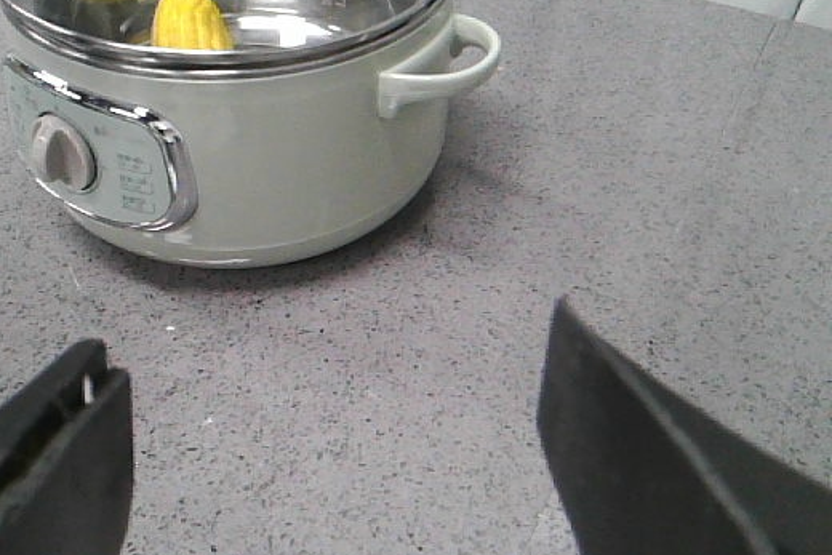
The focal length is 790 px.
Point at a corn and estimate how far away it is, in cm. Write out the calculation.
Pixel: (186, 21)
Edges: (156, 15), (220, 15)
Span in pixels = 220 - 156 = 64 px
Actual span ~ 3.7 cm
Distance from the camera = focal length * actual span / span in pixels = 790 * 3.7 / 64 = 45.7 cm
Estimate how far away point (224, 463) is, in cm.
34.2
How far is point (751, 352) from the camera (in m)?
0.388
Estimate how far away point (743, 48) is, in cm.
61.4
